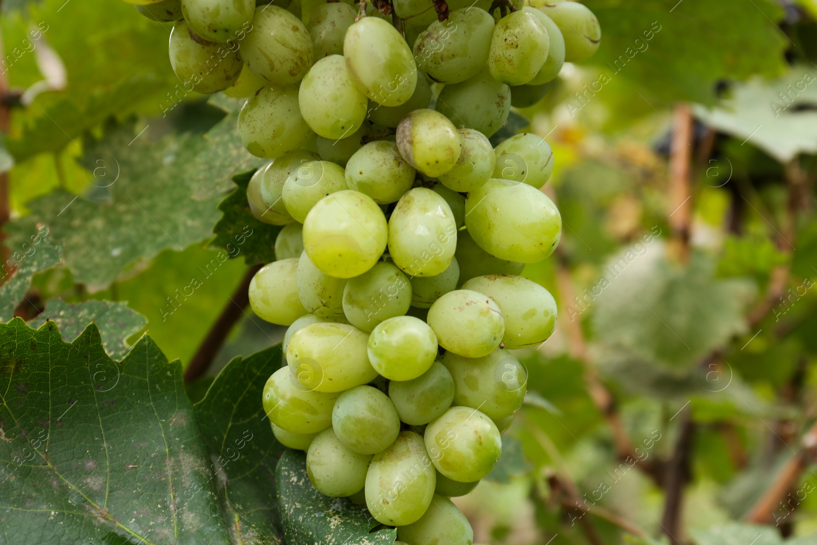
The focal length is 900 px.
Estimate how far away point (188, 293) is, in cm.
35.6
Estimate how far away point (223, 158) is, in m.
0.281
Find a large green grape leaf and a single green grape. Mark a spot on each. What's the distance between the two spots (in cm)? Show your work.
Large green grape leaf: pixel (126, 204), depth ≈ 32.5 cm
Single green grape: pixel (400, 481), depth ≈ 21.4 cm
Difference across the image ≈ 12.4 cm
Depth difference = 32.5 - 21.4 = 11.1 cm
Total distance = √(difference across the image² + depth difference²) = √(12.4² + 11.1²) = 16.6 cm
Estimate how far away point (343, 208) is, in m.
0.210
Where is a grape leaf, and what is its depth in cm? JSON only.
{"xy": [668, 307], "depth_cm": 47.6}
